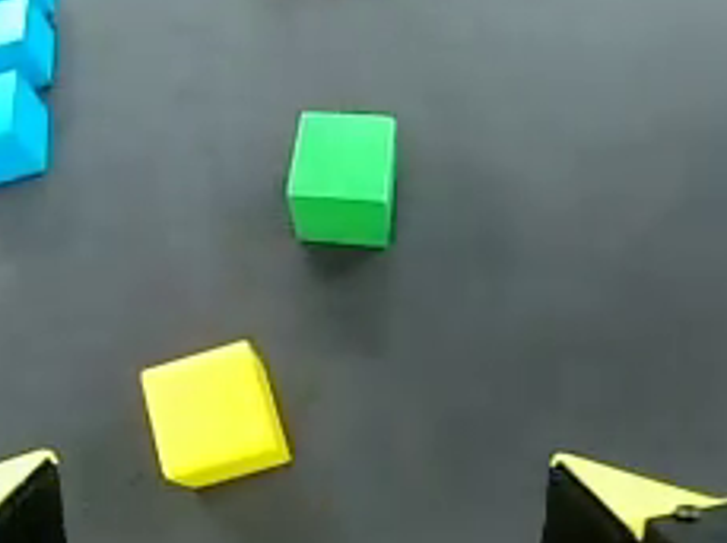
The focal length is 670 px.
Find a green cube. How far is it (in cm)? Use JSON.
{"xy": [344, 157], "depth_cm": 19.6}
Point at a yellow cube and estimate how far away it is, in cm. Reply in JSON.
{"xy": [217, 427], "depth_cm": 16.3}
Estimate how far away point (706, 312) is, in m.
0.187
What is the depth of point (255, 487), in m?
0.182
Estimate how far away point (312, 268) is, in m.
0.213
